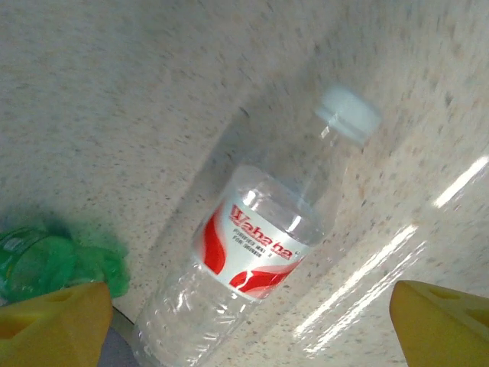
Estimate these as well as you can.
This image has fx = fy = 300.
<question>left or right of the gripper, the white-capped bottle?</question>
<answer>right</answer>
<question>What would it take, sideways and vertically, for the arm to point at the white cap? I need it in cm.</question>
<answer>4.4 cm to the right / 4.3 cm up</answer>
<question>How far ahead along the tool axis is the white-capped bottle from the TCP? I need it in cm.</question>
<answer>~6.1 cm</answer>
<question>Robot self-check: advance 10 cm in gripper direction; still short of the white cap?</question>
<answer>nope</answer>
